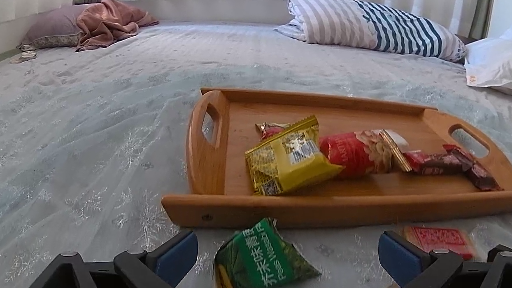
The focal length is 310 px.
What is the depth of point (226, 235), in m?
0.205
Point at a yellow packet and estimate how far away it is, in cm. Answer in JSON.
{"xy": [288, 157], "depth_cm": 24.2}
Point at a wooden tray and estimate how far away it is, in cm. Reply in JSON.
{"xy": [210, 163], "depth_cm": 25.0}
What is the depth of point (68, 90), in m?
0.417
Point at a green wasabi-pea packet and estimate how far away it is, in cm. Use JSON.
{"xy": [259, 264], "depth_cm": 17.1}
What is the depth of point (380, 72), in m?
0.824
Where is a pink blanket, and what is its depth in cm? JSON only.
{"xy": [107, 23], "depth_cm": 85.8}
